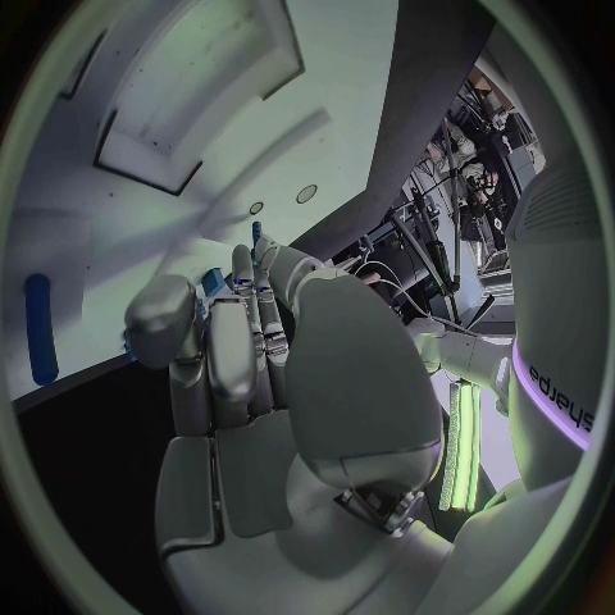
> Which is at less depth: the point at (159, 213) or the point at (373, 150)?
point at (159, 213)
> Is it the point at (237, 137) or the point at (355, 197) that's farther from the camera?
point at (355, 197)
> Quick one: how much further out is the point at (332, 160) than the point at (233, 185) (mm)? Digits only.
35
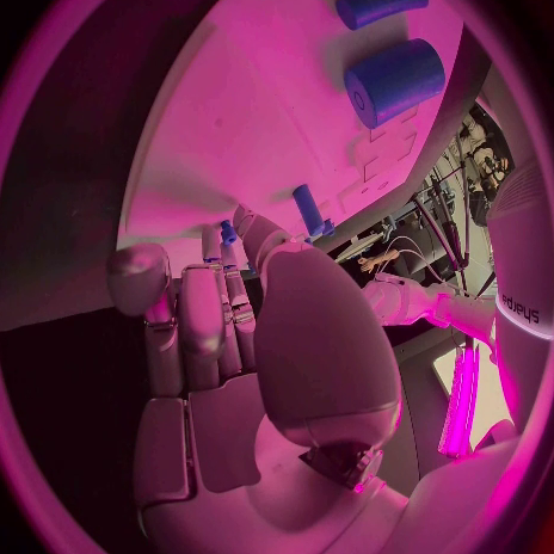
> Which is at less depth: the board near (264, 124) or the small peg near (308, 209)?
board
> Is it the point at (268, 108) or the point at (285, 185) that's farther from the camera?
point at (285, 185)
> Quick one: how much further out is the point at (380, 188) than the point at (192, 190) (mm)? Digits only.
151
